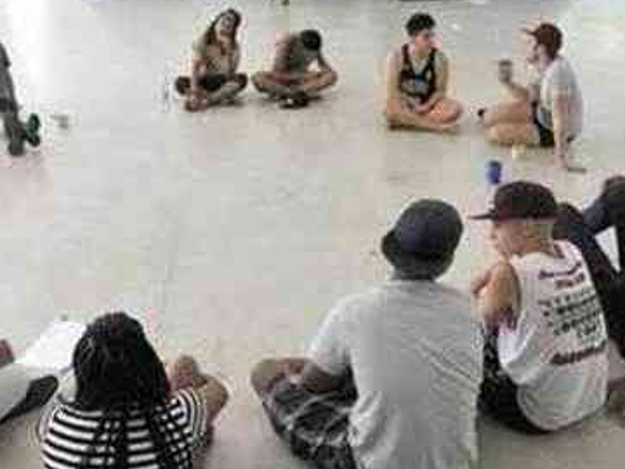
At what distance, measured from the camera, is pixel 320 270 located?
363cm

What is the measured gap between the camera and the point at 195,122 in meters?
5.83

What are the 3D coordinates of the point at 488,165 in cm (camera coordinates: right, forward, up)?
(107, 480, 42)

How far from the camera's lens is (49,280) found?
3519mm

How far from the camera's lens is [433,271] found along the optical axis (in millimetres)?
2053

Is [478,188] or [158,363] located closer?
[158,363]

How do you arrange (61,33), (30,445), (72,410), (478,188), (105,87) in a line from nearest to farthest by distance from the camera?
(72,410) < (30,445) < (478,188) < (105,87) < (61,33)

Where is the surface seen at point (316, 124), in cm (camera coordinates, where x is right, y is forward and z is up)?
(3, 576, 82)

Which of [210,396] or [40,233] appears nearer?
[210,396]

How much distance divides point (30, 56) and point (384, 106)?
4.08 meters

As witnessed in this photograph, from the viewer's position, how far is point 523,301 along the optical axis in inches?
91.6

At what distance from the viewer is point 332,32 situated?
9316 millimetres

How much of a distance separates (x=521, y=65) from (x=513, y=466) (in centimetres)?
579

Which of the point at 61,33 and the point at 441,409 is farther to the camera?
the point at 61,33

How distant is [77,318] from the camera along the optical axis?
3224 mm

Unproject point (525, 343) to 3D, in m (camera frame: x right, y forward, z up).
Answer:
(0.63, 2.39, -0.32)

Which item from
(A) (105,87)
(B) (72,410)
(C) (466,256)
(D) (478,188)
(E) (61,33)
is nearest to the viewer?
(B) (72,410)

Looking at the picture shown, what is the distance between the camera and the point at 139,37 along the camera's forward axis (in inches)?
351

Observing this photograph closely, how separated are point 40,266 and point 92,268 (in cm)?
25

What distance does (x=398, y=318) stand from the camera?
6.64 feet

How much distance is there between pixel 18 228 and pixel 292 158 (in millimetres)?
1790

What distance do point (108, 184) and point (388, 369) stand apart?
3.02 metres

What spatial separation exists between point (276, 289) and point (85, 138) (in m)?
2.61
